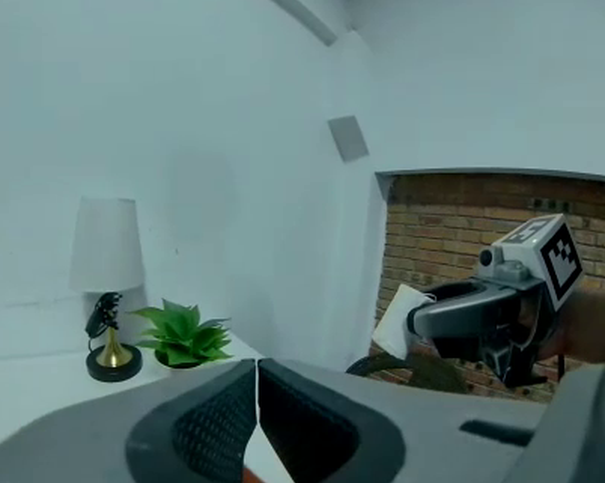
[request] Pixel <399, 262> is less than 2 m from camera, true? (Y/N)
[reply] Y
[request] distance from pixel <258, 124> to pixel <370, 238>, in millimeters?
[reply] about 774 mm
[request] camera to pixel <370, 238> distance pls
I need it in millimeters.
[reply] about 1184 mm
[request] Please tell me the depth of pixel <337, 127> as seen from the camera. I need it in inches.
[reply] about 42.3 in
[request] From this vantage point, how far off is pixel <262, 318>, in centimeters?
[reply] about 85.1 cm
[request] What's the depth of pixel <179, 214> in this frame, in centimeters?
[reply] about 56.6 cm
